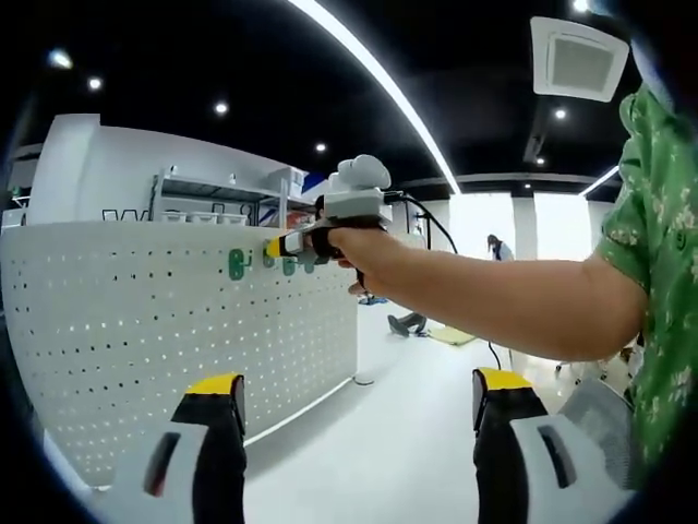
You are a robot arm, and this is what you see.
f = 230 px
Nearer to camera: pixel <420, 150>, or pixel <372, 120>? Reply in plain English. Depth-wise, of pixel <420, 150> and pixel <372, 120>, the nearer is pixel <372, 120>.
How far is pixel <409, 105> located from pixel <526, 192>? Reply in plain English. The vector from pixel <409, 105> to pixel <526, 192> has a length of 4.42 m.
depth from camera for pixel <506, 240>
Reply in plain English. From the lens, pixel <506, 240> is about 4.62 m away.
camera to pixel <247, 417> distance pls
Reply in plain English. Relative to the camera, pixel <247, 417> sits at a depth of 0.30 m.
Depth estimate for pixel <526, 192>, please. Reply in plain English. The camera is separated from pixel <526, 192> by 4.28 m.
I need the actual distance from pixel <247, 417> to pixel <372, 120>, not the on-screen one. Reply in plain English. The direct distance between pixel <247, 417> and pixel <372, 120> works out to 3.42 m.
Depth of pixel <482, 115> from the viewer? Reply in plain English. The camera sees pixel <482, 115> at a depth of 2.26 m.
